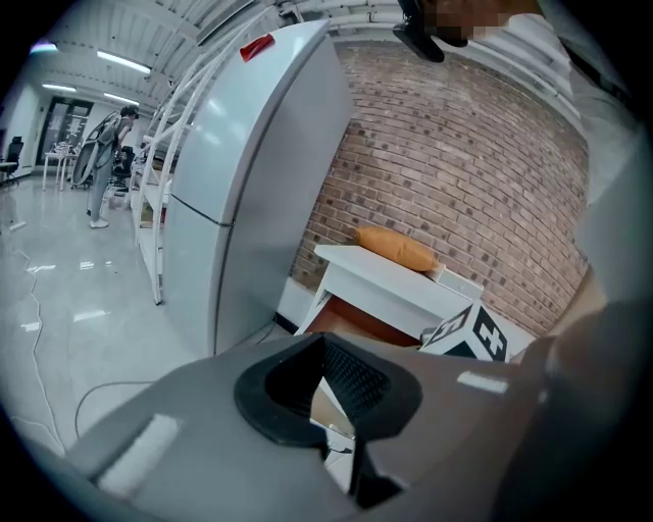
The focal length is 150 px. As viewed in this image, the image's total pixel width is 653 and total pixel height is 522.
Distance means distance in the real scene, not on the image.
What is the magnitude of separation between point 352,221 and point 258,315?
755mm

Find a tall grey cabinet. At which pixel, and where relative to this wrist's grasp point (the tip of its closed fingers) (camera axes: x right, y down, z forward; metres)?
(255, 173), offset (-0.211, -0.308, 0.294)

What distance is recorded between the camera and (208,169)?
0.37 metres

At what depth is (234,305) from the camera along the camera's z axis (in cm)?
58.0

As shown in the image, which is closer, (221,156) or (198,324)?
(221,156)

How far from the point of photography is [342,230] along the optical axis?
0.86m

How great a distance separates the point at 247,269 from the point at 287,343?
561mm

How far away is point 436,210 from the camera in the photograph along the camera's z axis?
2.189 feet

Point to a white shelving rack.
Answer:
(155,236)

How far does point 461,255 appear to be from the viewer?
0.64m

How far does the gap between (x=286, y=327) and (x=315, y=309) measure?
80.2 centimetres

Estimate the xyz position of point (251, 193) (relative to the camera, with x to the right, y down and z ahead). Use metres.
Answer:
(-0.222, -0.202, 0.428)

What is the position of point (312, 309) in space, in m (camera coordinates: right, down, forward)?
(-0.025, 0.118, 0.346)

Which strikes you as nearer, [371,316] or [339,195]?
[371,316]

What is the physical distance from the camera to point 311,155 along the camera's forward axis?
0.59 m

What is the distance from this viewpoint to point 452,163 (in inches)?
23.55

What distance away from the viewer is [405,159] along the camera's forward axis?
0.69 m

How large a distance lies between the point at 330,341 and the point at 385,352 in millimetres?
36

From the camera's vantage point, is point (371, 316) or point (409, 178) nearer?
point (371, 316)
